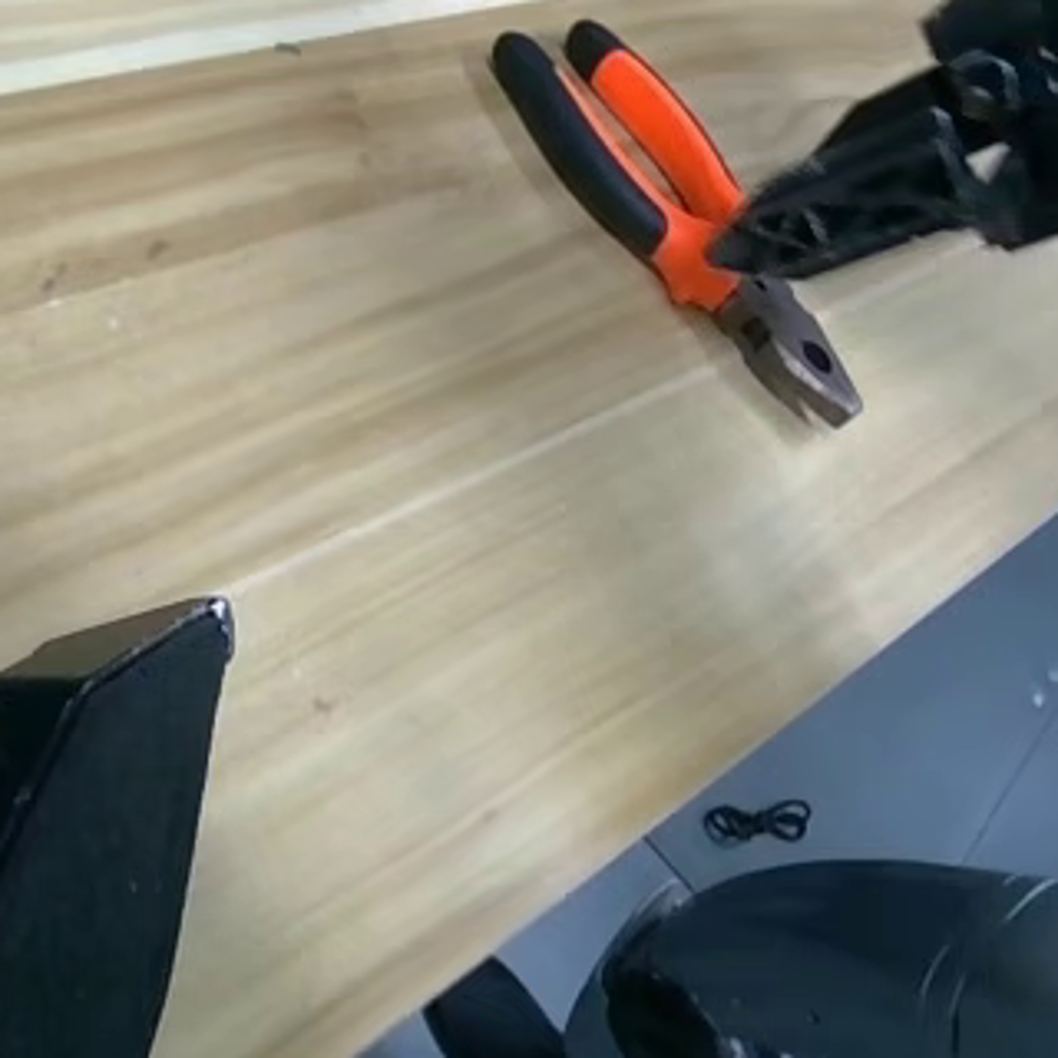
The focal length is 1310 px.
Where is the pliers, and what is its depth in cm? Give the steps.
Position in the image: (781, 342)
Endpoints: (566, 73), (851, 416)
Span in pixels = √((851 - 566)² + (416 - 73)²) = 446 px
Physical span ≈ 14.1 cm
Distance = focal length · physical span / span in pixels = 1310 · 14.1 / 446 = 41.4 cm
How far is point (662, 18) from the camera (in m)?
0.441
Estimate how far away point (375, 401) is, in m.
0.321
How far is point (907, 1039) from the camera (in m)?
0.441
